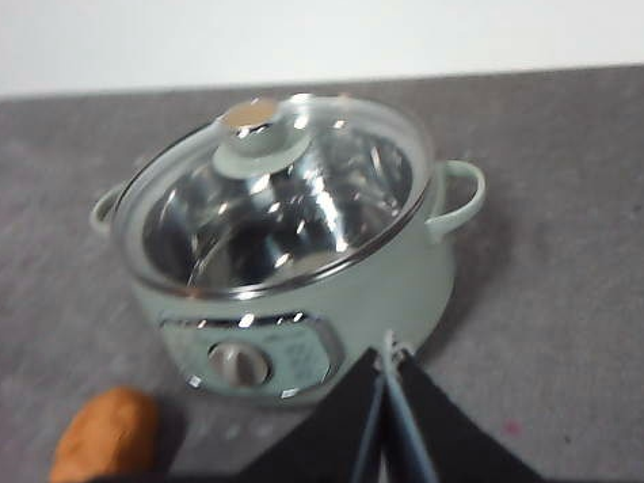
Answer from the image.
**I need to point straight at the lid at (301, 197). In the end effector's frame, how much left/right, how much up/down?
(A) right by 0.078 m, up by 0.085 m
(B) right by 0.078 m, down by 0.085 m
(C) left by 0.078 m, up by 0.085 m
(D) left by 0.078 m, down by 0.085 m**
D

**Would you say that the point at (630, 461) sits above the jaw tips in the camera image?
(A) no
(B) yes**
A

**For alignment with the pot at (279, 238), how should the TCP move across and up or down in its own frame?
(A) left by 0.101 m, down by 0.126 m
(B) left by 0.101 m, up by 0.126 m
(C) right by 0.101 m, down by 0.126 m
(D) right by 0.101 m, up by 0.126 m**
A

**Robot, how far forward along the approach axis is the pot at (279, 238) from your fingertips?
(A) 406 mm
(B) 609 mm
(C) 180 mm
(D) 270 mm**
A

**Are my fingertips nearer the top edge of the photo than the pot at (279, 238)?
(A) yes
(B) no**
B

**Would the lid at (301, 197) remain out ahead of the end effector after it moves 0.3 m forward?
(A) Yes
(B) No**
A

